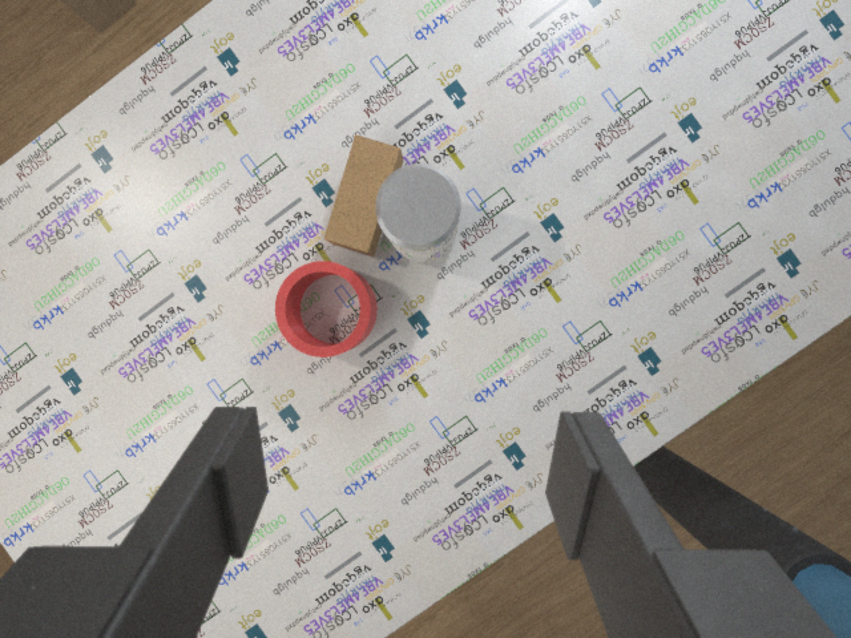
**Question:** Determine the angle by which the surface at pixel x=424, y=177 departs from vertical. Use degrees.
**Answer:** 90 degrees

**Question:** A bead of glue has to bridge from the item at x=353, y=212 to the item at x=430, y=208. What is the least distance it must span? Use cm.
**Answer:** 0.6 centimetres

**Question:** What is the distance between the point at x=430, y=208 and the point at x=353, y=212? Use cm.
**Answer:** 10.8 centimetres

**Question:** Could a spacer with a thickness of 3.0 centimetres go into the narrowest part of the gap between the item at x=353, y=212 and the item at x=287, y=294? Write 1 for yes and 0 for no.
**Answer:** 0

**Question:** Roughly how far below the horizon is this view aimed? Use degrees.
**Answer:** 88 degrees

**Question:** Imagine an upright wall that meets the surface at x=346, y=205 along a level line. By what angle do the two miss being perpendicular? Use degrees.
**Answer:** 0 degrees

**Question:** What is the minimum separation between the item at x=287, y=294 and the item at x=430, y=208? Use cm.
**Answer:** 4.7 centimetres

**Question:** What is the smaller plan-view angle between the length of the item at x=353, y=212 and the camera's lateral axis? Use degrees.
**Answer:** 73 degrees

